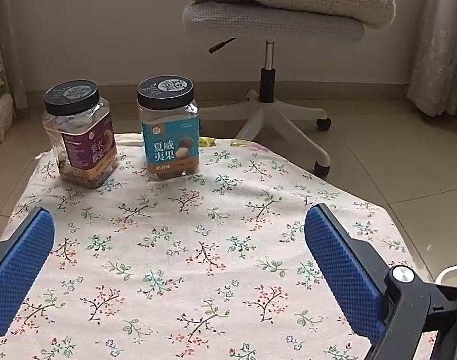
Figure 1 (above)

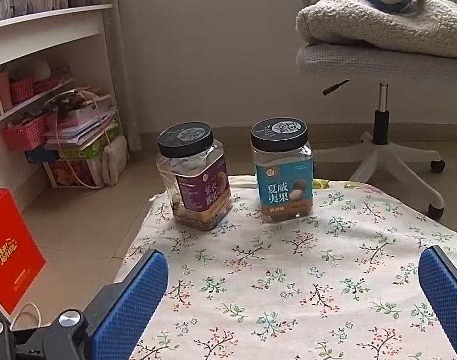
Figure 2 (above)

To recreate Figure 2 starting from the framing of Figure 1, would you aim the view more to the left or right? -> left
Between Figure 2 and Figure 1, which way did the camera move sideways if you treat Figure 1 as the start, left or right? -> left
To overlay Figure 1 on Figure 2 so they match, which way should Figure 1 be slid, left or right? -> right
